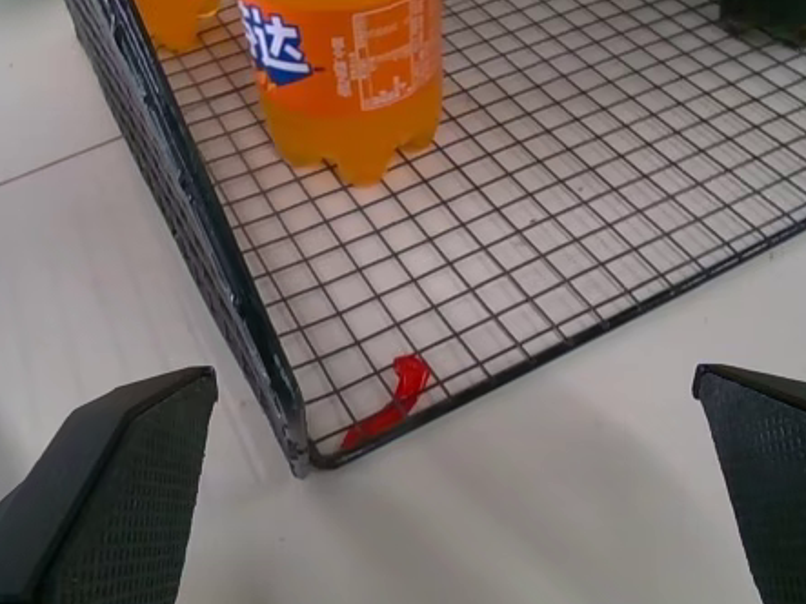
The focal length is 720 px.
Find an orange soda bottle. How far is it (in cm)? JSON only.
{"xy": [335, 24], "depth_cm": 19.9}
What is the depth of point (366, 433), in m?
0.19
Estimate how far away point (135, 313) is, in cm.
22.0
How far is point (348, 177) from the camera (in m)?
0.24
